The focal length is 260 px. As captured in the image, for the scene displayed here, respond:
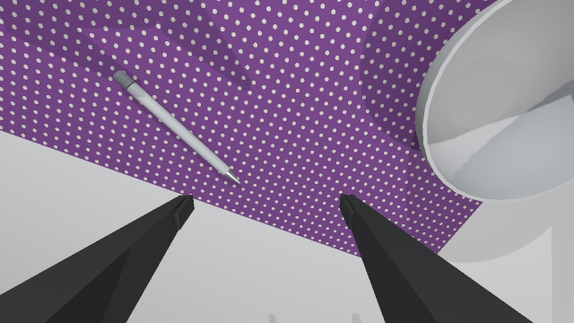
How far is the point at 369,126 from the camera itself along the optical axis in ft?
0.84

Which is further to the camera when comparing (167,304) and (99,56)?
(167,304)

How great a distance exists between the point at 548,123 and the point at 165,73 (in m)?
0.35

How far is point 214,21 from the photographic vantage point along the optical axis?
0.22 m

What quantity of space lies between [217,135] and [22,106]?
0.18 meters

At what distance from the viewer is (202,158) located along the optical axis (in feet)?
0.88

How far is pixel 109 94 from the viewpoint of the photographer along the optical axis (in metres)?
0.24

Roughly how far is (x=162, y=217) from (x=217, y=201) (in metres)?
0.17

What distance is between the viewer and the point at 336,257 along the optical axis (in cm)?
32.5

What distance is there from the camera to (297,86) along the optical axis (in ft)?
0.79

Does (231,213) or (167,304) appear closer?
(231,213)

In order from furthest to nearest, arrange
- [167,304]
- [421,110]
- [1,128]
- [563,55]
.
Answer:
1. [167,304]
2. [1,128]
3. [563,55]
4. [421,110]

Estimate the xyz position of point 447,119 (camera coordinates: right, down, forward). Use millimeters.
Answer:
(155, -40, 249)

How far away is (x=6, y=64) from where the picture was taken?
22.9 centimetres

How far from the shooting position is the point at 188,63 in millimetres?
230

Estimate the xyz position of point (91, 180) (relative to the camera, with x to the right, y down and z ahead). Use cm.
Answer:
(-21.0, 2.1, 27.7)

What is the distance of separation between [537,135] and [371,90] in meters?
0.16

